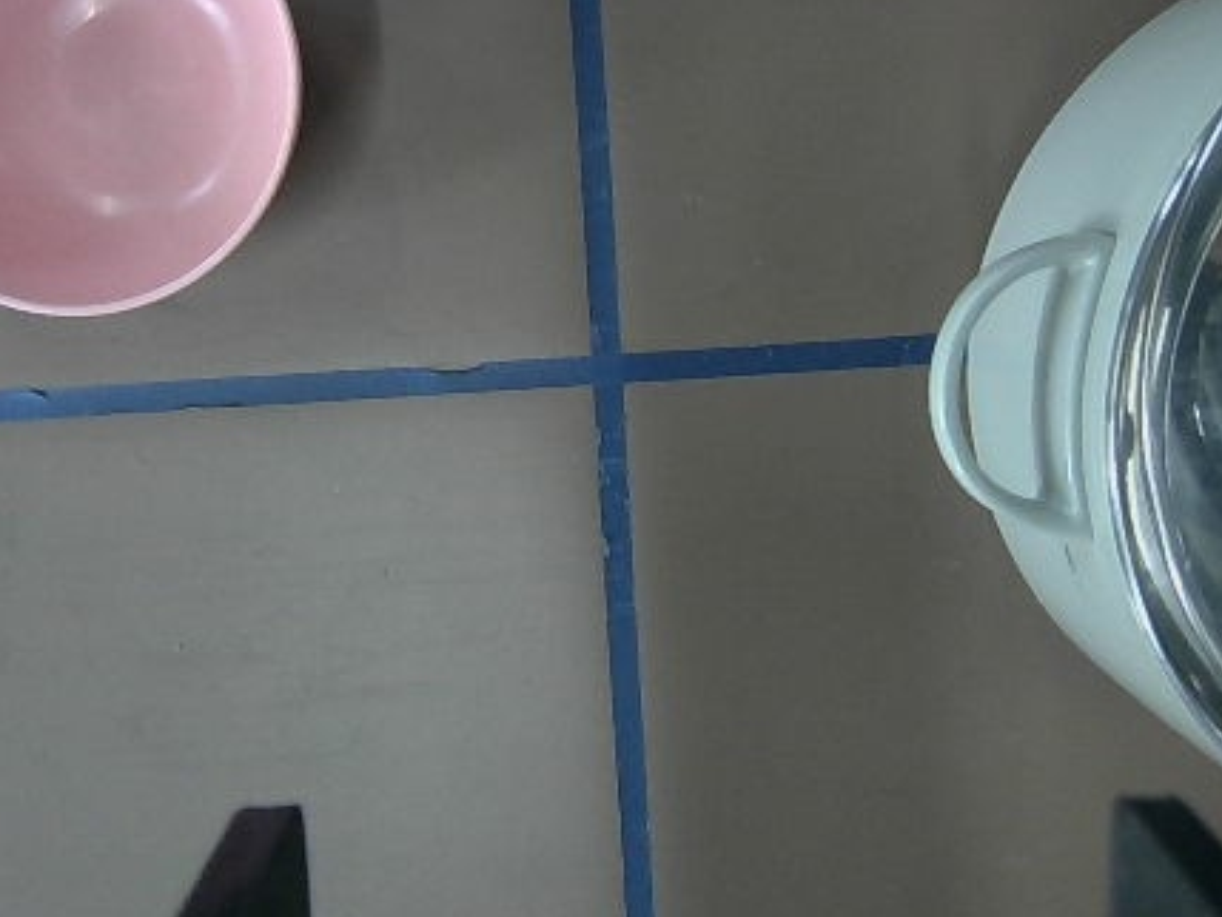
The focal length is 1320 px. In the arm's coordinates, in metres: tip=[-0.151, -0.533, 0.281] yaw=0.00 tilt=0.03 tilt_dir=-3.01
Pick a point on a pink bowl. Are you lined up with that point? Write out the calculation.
Pink bowl: pixel (66, 49)
Spot straight below the gripper: (657, 442)
Offset right in the picture ≈ -0.188 m
Offset up in the picture ≈ 0.128 m
Picture right, in the arm's axes = (cos(yaw), sin(yaw)) = (cos(0.00), sin(0.00)) = (1.000, 0.000)
Picture up, in the arm's axes = (-sin(yaw), cos(yaw)) = (0.000, 1.000)
Move = offset right * picture right + offset up * picture up = -0.188 * (1.000, 0.000) + 0.128 * (0.000, 1.000) = (-0.188, 0.128) m
Target = tip + move = (-0.151, -0.533) + (-0.188, 0.128) = (-0.339, -0.405) m
Length of the move = sqrt((-0.188)^2 + 0.128^2) = 0.227 m
Lined up (within 0.02 m)? 0.227 >= 0.02, so no
